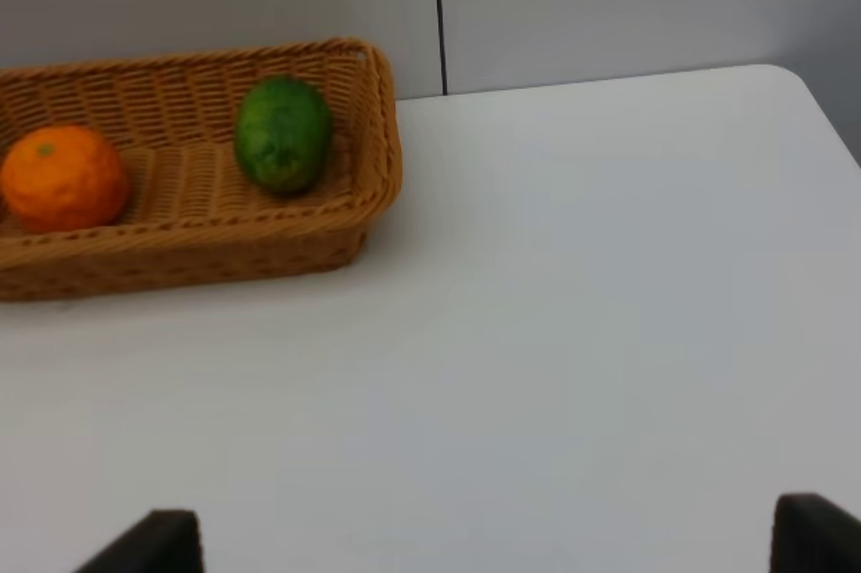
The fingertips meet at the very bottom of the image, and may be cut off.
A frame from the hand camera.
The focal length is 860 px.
Q1. In this picture, the light tan basket near x=188, y=257 is left of the gripper or right?
A1. left

Q2. Approach-axis distance from fingertips to the light tan basket near x=188, y=257, please. Report lengths in inches.
A2. 13.9 in

Q3. How far must I translate sideways so my jaws align with the green lime-like fruit near x=282, y=133 (inches)?
A3. left by 4.0 in

Q4. Along the gripper's pointing direction, how far is the fingertip plane from the green lime-like fruit near x=282, y=133 (inches)?
A4. 15.5 in

